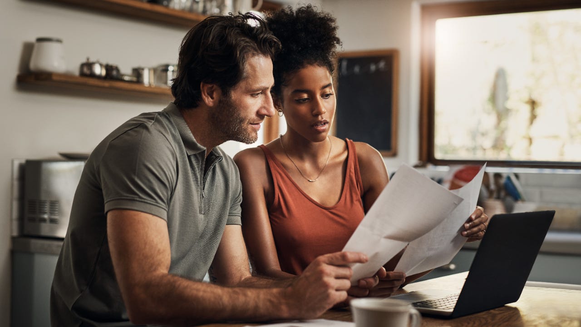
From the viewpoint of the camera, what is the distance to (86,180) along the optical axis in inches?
51.2

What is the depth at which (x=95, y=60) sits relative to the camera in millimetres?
3184

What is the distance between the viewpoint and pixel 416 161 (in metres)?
4.32

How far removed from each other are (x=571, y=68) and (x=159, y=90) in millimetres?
2524

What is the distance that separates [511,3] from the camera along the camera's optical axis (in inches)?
160

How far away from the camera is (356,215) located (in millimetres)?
1697

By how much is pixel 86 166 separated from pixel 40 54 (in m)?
1.77

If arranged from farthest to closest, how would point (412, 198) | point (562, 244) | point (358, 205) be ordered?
1. point (562, 244)
2. point (358, 205)
3. point (412, 198)

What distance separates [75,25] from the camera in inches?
122

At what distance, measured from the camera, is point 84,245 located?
1.30 meters

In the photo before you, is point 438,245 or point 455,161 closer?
point 438,245

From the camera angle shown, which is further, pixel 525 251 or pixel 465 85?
pixel 465 85

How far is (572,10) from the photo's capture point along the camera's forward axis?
3.92 meters

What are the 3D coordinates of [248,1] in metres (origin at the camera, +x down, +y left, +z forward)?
(-1.03, 0.27, 3.95)

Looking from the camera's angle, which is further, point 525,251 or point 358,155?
point 358,155

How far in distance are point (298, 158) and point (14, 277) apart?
177 centimetres

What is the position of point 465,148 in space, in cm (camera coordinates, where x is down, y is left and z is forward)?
(-10, -119, 422)

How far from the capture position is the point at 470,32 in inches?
166

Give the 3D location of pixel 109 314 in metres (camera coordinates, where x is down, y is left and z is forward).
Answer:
(0.31, 0.38, 1.29)

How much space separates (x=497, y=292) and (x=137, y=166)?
2.44ft

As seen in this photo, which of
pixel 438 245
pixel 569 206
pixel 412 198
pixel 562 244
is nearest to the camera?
pixel 412 198

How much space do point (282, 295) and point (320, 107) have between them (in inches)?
25.7

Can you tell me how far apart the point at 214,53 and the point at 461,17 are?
10.5ft
